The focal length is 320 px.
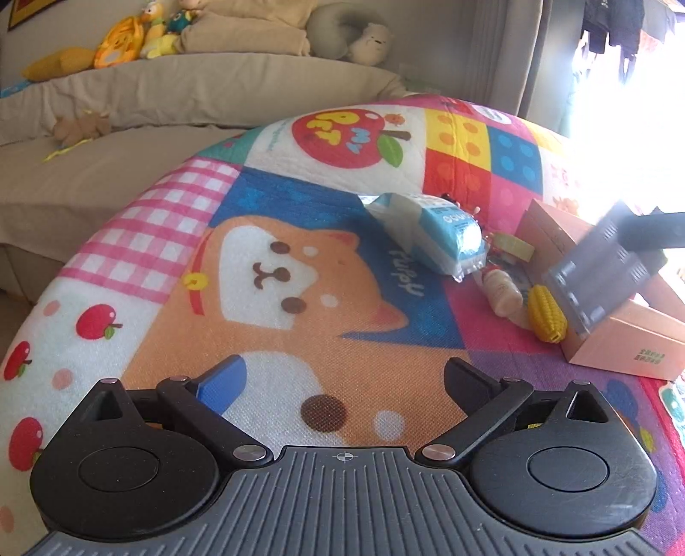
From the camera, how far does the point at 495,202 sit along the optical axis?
38.0 centimetres

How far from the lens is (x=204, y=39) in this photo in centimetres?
79.0

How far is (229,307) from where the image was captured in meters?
0.193

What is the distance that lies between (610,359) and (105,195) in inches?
30.99

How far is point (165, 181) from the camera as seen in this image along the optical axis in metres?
0.266

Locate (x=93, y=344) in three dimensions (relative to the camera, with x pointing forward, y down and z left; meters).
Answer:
(0.137, 0.035, 0.141)

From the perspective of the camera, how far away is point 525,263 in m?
0.314

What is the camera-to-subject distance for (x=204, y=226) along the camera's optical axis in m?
0.241

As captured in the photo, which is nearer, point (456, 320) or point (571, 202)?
point (456, 320)

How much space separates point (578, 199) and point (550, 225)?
0.240m

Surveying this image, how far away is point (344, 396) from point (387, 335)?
5.7 centimetres

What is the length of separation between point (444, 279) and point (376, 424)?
15.8 cm

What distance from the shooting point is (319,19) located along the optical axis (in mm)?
833

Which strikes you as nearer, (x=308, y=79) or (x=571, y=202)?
(x=571, y=202)

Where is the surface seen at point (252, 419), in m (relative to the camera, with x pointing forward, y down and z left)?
(0.136, 0.064, 0.043)

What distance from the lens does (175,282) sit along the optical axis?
0.641ft
